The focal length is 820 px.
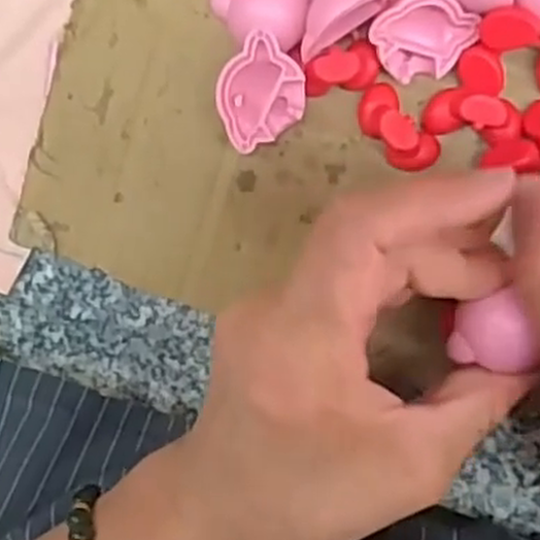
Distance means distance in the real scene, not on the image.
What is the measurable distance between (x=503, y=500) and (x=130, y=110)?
0.185m

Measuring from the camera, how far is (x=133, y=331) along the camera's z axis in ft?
0.937

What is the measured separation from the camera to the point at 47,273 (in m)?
0.284

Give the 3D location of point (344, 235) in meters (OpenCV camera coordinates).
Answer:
(0.018, -0.008, 0.200)

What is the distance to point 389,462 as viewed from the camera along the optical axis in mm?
227

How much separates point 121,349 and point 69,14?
0.118 m

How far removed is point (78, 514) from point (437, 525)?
145 millimetres

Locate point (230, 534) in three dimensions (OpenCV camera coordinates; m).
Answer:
(-0.012, 0.078, 0.242)

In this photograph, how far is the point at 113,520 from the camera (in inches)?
10.26

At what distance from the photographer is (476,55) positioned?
26.7 cm

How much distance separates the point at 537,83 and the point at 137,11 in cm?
13.5

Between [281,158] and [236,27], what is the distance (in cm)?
4.6

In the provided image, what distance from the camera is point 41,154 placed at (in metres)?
0.277

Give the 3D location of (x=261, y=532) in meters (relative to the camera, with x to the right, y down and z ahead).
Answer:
(-0.003, 0.075, 0.237)

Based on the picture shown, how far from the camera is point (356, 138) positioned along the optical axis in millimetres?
279

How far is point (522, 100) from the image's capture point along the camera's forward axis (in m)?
0.277

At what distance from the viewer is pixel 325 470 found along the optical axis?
22.0 centimetres
